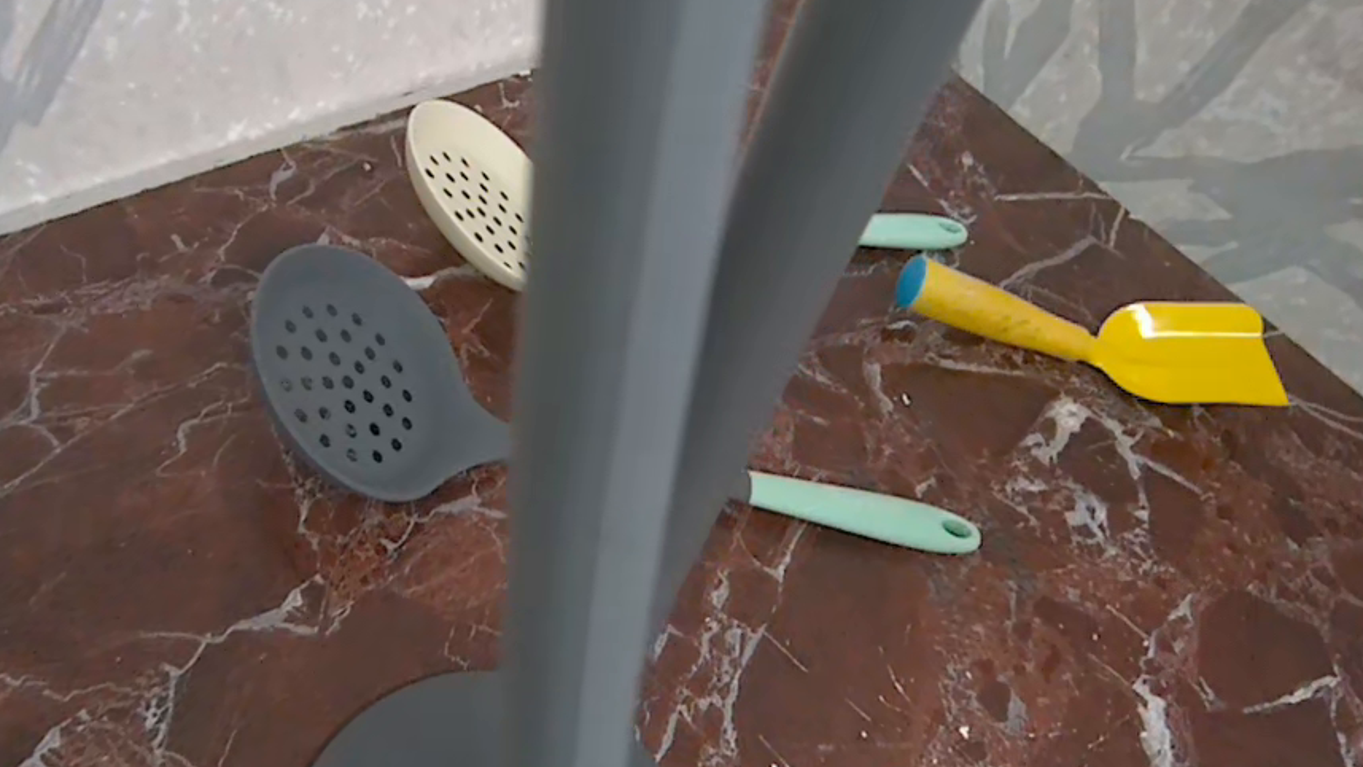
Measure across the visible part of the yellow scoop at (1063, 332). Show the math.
Physical span ≈ 19.8 cm
Opposite edges: (898, 308), (1273, 364)
Span in pixels = √((1273 − 898)² + (364 − 308)²) = 379 px
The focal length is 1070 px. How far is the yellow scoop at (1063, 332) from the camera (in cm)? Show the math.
Depth = focal length × physical span / span in pixels = 1070 × 19.8 / 379 = 55.9 cm
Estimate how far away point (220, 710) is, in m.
0.366
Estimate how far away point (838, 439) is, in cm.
49.6
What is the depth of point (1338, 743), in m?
0.447
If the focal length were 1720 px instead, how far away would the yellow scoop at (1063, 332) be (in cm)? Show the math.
Depth = focal length × physical span / span in pixels = 1720 × 19.8 / 379 = 89.9 cm
